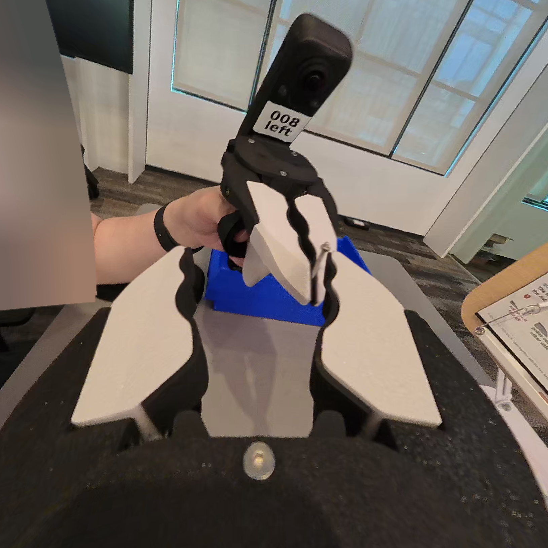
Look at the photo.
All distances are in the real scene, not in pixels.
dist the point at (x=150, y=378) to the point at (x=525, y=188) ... 388.0 cm.
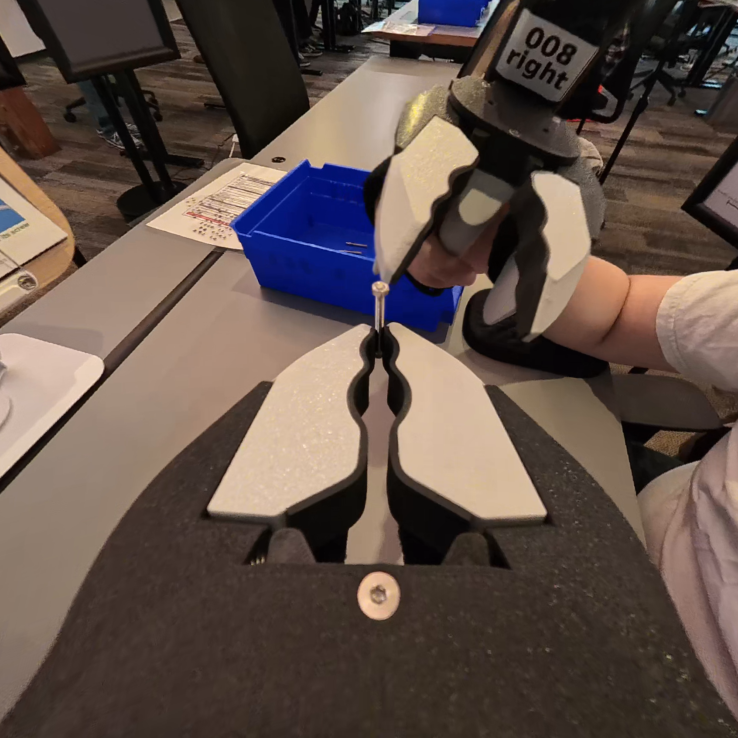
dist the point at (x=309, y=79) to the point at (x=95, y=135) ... 206.6 cm.
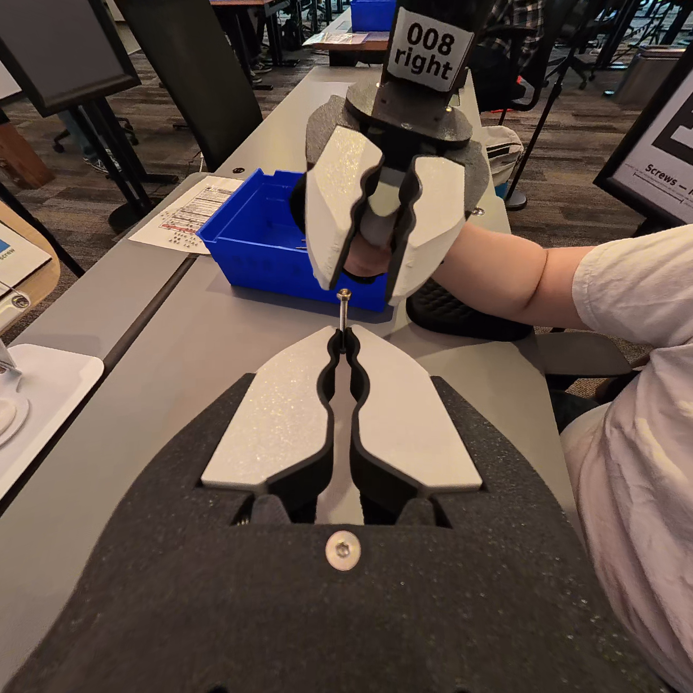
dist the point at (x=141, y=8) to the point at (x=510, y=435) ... 137.3 cm.
